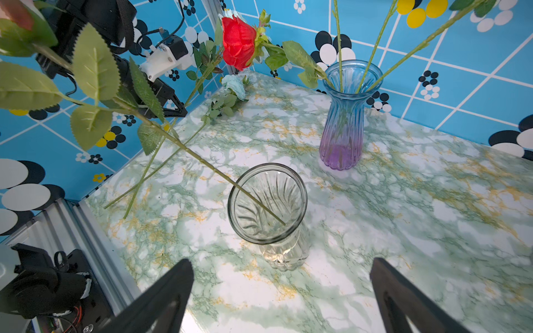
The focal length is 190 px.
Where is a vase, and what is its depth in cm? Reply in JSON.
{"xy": [341, 142], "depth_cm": 40.3}
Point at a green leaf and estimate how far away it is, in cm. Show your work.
Position in the image: (95, 70)
Edges: (73, 72), (112, 55)
Span in pixels = √((112 - 73)² + (72 - 55)²) = 43 px
Physical span ≈ 3.1 cm
Depth = focal length × physical span / span in pixels = 190 × 3.1 / 43 = 13.7 cm
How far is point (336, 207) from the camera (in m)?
0.431
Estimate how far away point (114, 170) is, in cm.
62.9
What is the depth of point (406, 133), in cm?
52.4
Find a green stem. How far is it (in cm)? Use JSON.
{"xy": [391, 13], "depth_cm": 28.4}
